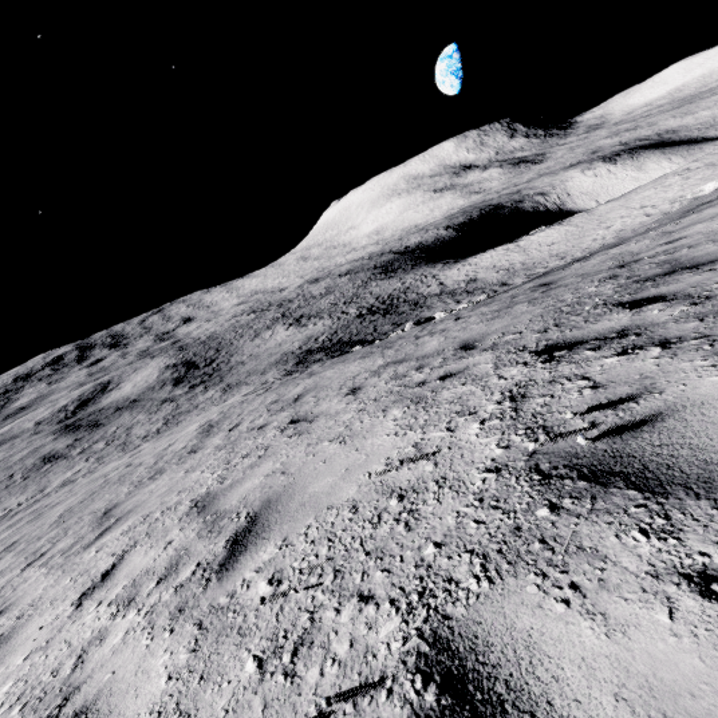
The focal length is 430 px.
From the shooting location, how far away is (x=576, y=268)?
31.7 ft

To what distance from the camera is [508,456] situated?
240 cm

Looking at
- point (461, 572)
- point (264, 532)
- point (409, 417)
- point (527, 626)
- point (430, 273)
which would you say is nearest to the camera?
point (527, 626)

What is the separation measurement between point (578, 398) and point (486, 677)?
186 centimetres

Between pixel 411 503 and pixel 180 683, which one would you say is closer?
pixel 180 683

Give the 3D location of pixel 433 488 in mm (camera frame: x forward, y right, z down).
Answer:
(2476, 428, 746)

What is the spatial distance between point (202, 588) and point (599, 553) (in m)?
2.38

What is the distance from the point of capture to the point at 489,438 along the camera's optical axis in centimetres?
274

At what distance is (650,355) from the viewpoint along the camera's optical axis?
9.02ft

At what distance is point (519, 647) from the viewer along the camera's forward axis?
4.17 ft

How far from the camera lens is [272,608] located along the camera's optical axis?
2.13 metres

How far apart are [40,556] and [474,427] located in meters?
7.69

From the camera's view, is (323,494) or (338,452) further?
(338,452)

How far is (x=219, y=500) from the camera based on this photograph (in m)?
4.62

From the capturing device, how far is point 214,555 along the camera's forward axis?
3207mm

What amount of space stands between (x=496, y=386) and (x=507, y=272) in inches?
1751

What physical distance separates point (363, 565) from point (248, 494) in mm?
2477

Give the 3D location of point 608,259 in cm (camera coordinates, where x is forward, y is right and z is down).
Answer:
(867, 504, -201)

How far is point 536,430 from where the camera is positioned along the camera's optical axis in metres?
2.53

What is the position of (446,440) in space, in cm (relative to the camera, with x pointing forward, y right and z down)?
(309, 63, 58)

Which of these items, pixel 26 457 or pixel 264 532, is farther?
pixel 26 457

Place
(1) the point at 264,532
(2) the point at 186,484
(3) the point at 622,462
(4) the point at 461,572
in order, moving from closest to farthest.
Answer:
1. (4) the point at 461,572
2. (3) the point at 622,462
3. (1) the point at 264,532
4. (2) the point at 186,484

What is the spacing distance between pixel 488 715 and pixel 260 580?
1.65 meters
